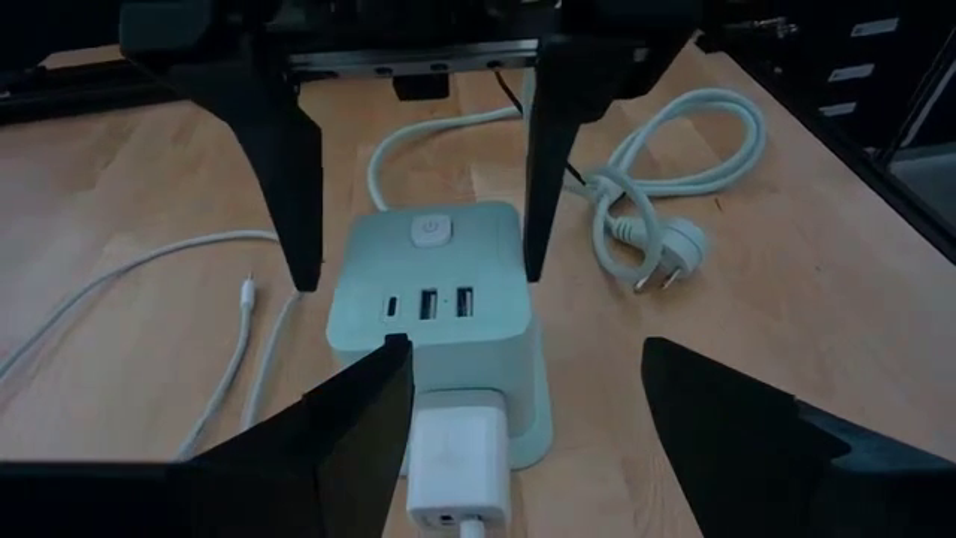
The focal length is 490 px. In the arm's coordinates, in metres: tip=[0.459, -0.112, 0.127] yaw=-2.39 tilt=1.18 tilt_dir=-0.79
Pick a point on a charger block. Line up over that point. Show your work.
Charger block: at (433, 281)
Spot straight below the gripper: below the image
Error right in the image ≈ -0.029 m
Error up in the image ≈ 0.053 m
Image right, in the arm's axes = (cos(yaw), sin(yaw)) = (cos(-2.39), sin(-2.39)) = (-0.731, -0.683)
Image up, in the arm's axes = (-sin(yaw), cos(yaw)) = (0.683, -0.731)
Move = error right × image right + error up × image up = -0.029 × (-0.731, -0.683) + 0.053 × (0.683, -0.731) = (0.057, -0.019) m
New position = tip + move = (0.459, -0.112) + (0.057, -0.019) = (0.516, -0.131) m
Distance to move = √(0.057² + (-0.019)²) = 0.060 m
Lined up to begin with (within 0.02 m)? 0.060 ≥ 0.02, so no
